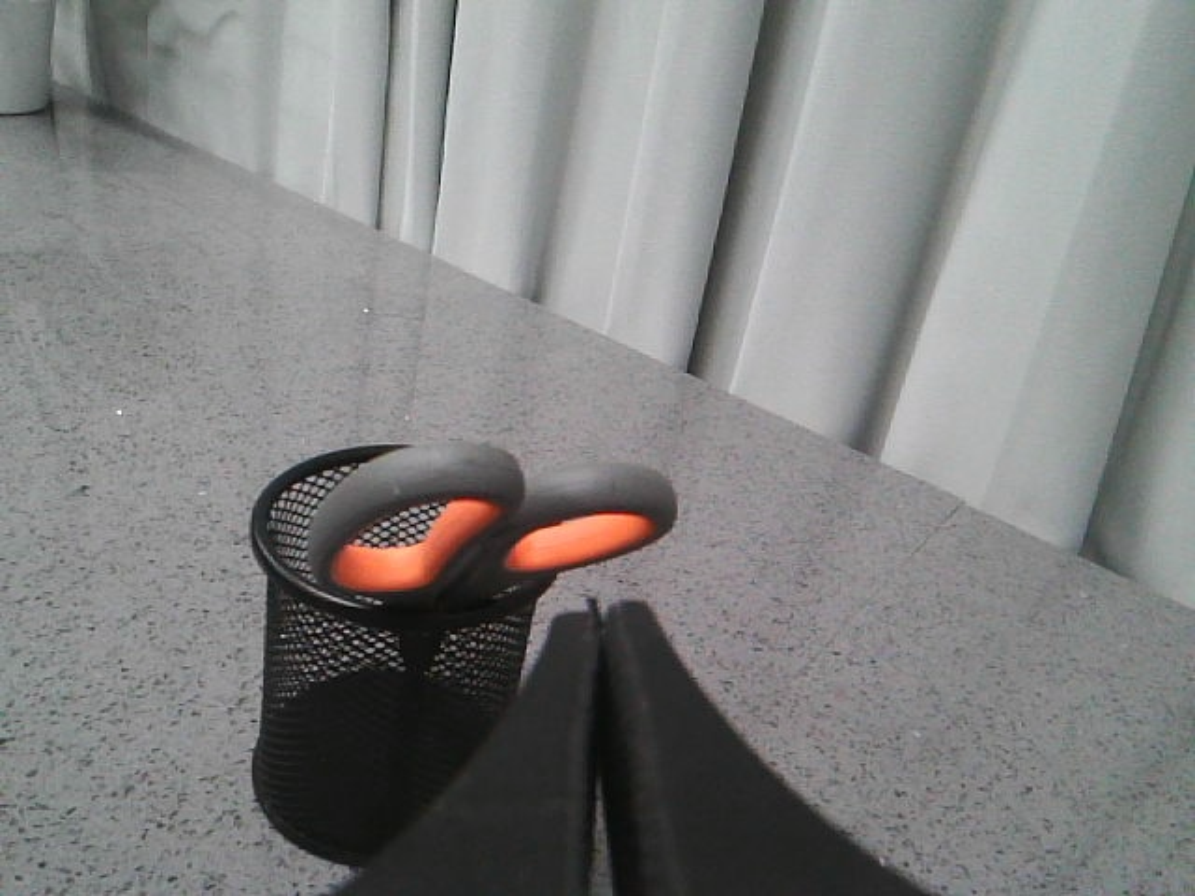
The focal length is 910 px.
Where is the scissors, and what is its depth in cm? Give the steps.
Location: (441, 527)
Edge pixels: (310, 525), (671, 525)
Size in pixels = 671 - 310 = 361 px
Actual size ~ 7.6 cm
Depth = focal length * actual size / size in pixels = 910 * 7.6 / 361 = 19.2 cm
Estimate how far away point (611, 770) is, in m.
0.092
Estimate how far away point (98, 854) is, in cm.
25.9
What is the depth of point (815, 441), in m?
0.620
